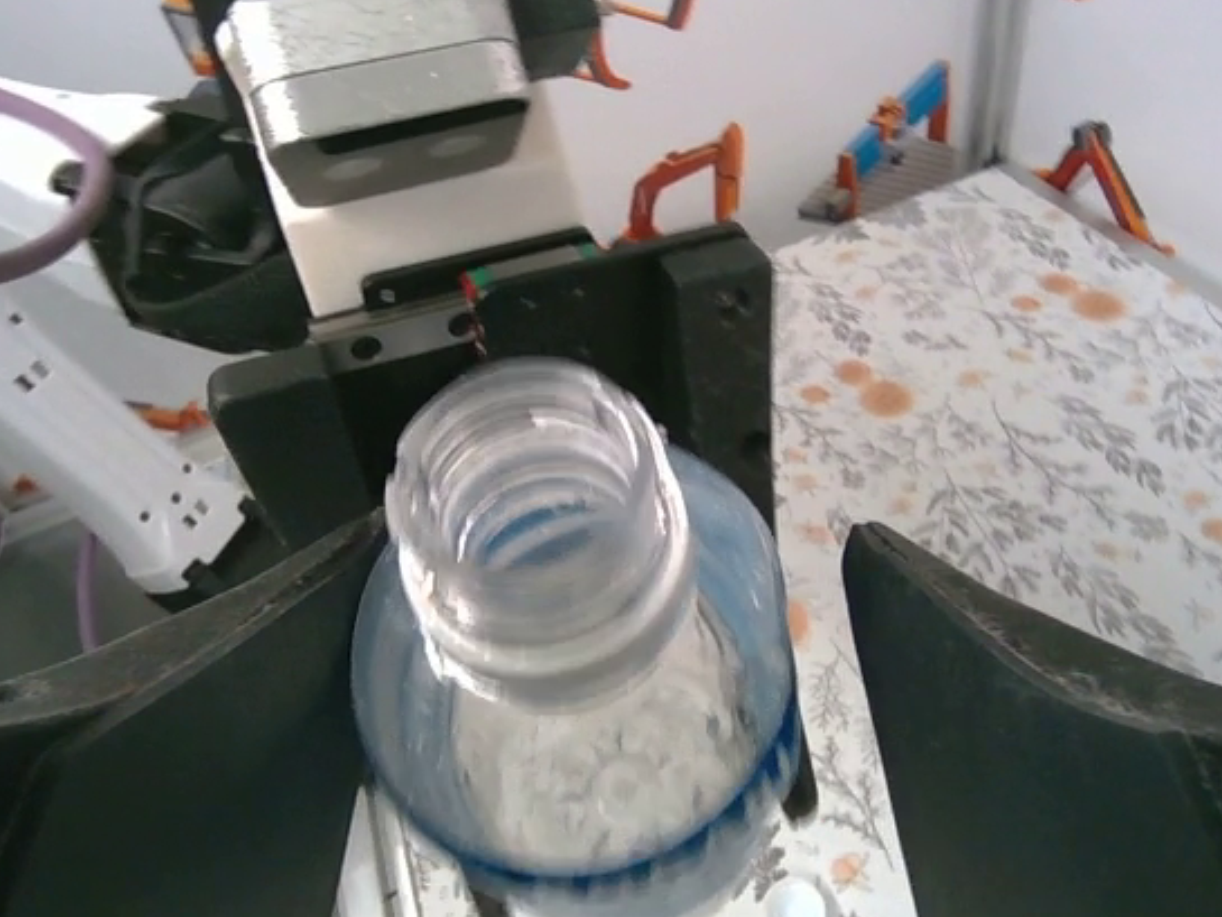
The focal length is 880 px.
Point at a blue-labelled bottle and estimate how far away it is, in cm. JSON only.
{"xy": [575, 698], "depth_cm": 10.5}
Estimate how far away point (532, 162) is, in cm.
17.7
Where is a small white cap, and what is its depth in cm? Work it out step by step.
Location: (794, 904)
Opposite edges: (767, 912), (826, 912)
Span in the image = 826 − 767 = 59 px
Actual span ≈ 2.9 cm
Distance = focal length × actual span / span in the image = 880 × 2.9 / 59 = 43.3 cm
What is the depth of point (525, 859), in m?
0.106
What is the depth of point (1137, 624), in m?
0.524
